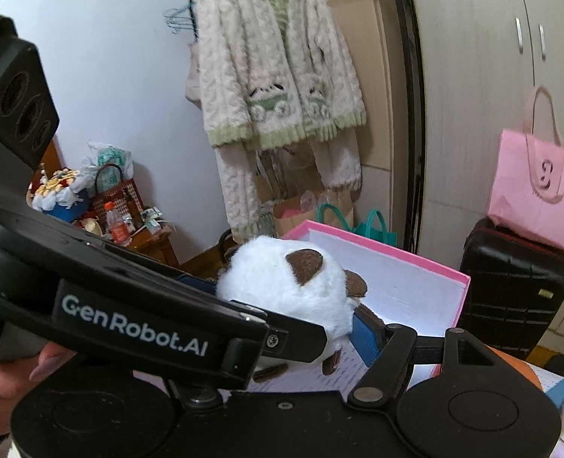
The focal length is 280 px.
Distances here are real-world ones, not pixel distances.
### Please determine how far apart pixel (128, 52) and pixel (343, 313) are.
~1365 millimetres

### If you measured straight from pixel (430, 184) to pixel (106, 437) with a ruler, what would you get?
~995 millimetres

### Depth-wise, which is further back, pixel (106, 437) or pixel (430, 184)?
Pixel (430, 184).

### Taking pixel (373, 248) as the reference, how far behind it is pixel (365, 38) in depth?
Pixel (365, 38) is 530 millimetres farther back.

